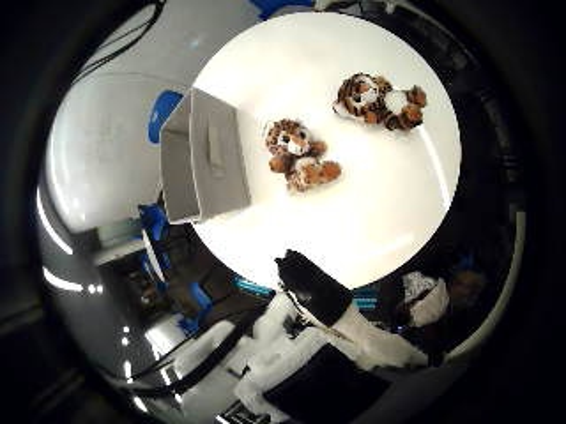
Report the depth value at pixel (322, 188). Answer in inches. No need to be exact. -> about 11 inches
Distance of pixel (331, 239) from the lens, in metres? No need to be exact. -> about 0.30 metres
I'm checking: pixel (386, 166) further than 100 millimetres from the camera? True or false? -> true
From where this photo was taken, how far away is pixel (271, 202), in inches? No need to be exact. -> about 14 inches
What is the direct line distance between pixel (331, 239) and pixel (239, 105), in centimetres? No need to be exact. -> about 47 centimetres
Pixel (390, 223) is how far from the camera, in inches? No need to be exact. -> about 9 inches
